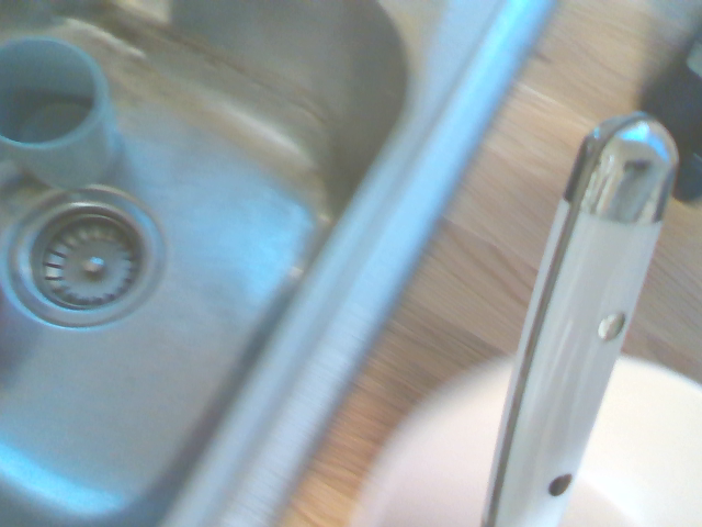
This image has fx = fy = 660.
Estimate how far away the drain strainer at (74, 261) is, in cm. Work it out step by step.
True size ≈ 7.8 cm
Endpoints: (35, 261), (139, 261)
Size in pixels = 139 - 35 = 104 px
Distance from the camera = focal length · true size / size in pixels = 660 · 7.8 / 104 = 49.5 cm
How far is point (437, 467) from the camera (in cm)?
30.4
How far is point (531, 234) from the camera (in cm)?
35.3
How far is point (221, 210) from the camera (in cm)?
54.6
